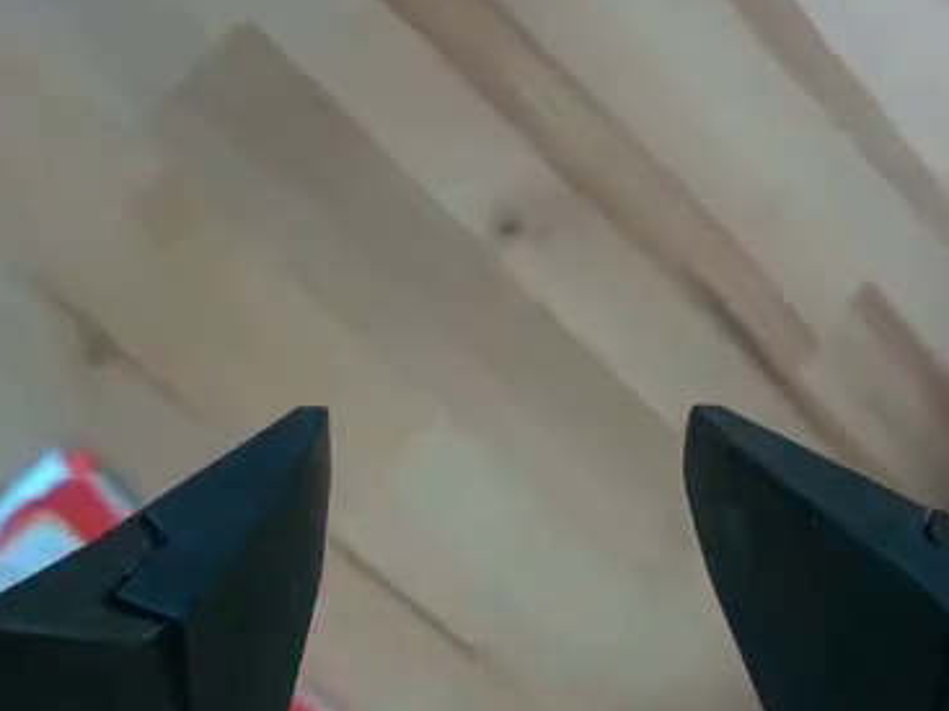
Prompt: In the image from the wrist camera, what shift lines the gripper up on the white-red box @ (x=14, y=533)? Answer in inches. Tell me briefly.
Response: 4.7 inches left and 2.7 inches down, then it's aligned.

